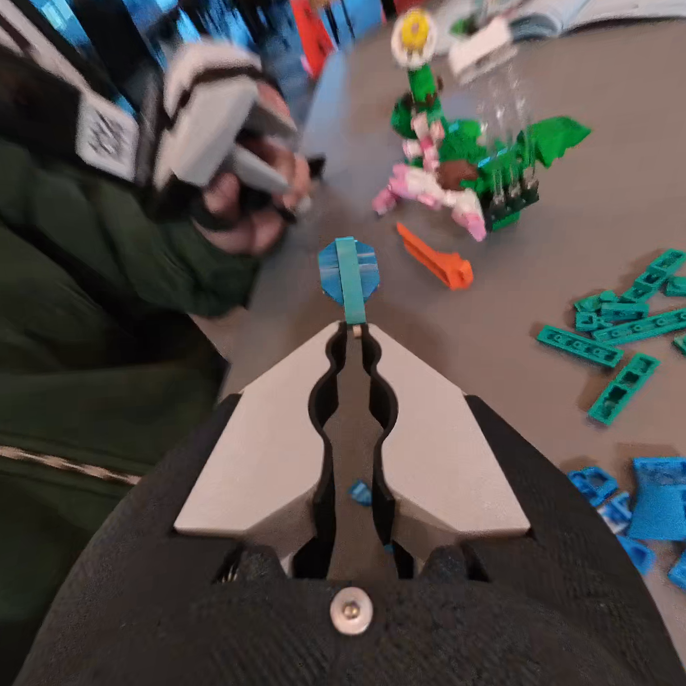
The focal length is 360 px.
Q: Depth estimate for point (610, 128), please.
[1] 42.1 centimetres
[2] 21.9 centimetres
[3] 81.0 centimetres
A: 2
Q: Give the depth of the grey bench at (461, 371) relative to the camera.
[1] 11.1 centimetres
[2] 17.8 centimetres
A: 2
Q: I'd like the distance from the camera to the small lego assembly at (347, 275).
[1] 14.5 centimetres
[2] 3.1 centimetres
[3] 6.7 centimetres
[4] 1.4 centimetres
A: 1
